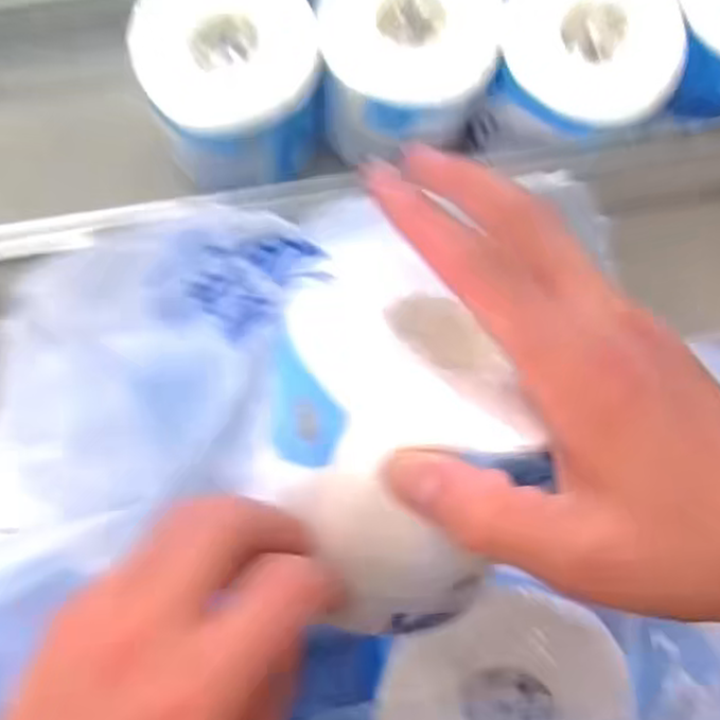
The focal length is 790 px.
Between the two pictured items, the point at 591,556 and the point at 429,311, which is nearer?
the point at 591,556

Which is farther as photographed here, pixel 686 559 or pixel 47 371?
pixel 47 371

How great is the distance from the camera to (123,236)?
31.5 cm

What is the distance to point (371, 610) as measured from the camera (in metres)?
0.283

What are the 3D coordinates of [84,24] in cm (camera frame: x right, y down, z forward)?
(-21.0, -25.3, 60.3)

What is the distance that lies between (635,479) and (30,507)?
22.3 centimetres

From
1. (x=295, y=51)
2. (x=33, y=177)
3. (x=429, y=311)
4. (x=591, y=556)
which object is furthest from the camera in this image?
(x=33, y=177)

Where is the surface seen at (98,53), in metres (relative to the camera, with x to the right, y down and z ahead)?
(-0.203, -0.236, 0.613)

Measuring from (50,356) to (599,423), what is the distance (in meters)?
0.204

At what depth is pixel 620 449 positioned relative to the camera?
9.24 inches

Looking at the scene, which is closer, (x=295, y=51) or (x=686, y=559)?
(x=686, y=559)

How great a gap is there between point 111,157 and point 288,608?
0.502 m

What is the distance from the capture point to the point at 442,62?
0.504 meters

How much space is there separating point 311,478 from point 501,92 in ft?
1.133

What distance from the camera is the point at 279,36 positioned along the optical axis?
1.630ft

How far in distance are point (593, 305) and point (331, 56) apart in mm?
311

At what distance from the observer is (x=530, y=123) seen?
1.751ft

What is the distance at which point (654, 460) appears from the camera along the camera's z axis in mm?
237

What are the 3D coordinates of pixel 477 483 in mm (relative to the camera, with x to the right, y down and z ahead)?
(33, 35, 228)

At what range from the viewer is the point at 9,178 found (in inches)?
24.25

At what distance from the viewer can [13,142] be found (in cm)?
61.1

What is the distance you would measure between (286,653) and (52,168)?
51.4 centimetres

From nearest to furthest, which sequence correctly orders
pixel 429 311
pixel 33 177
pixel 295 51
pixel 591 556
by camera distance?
pixel 591 556 < pixel 429 311 < pixel 295 51 < pixel 33 177
